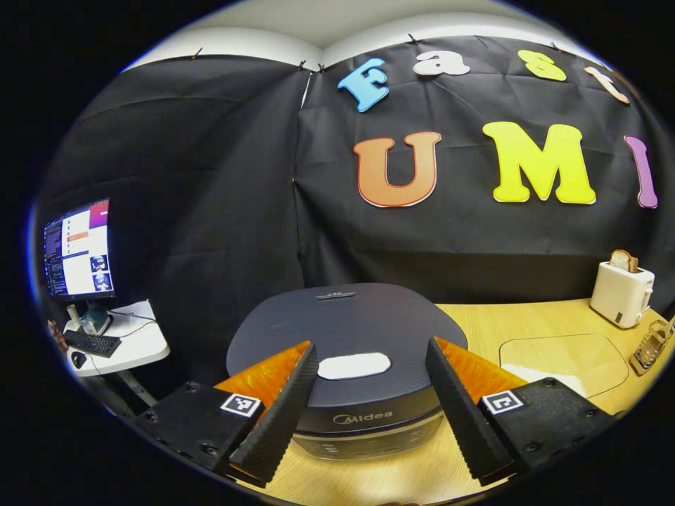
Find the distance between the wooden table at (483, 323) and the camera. 17.4in.
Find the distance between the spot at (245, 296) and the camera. 31.9in.
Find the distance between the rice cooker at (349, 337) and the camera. 7.1in.
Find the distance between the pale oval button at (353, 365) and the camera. 5.6in.
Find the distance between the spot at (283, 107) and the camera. 31.8in.
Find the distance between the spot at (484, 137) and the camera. 19.0in.
